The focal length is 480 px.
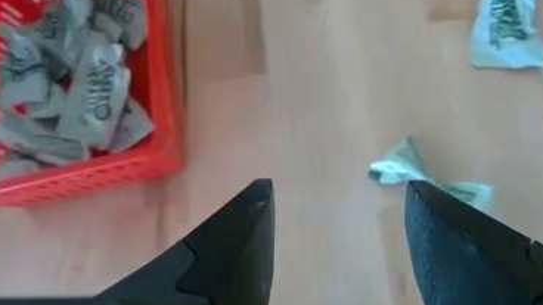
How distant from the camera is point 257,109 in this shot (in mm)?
242

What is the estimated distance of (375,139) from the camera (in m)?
0.23

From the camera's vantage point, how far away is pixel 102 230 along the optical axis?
237mm

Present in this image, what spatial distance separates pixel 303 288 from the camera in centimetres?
20.9

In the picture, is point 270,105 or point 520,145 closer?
point 520,145

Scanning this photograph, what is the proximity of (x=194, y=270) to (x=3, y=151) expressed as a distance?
21.9cm

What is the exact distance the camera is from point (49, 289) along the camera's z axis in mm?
232

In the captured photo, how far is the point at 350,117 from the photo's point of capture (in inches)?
9.10

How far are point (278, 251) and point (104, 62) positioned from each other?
0.12m

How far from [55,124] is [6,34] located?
0.179 feet

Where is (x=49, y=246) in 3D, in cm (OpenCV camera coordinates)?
(-10.7, 4.5, 24.0)

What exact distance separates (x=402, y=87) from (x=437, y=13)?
4.7 cm

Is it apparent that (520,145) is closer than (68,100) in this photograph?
Yes

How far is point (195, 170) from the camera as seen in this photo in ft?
0.78

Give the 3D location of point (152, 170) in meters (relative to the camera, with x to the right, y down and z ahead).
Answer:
(-0.052, 0.007, 0.217)

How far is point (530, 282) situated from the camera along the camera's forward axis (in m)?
0.06

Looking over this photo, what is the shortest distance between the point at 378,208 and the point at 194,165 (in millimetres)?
91

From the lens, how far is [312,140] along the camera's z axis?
0.758 feet

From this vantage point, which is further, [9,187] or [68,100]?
[68,100]

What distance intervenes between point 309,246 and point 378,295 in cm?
3.6

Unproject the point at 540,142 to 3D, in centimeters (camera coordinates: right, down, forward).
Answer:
(12.2, -0.5, 20.9)
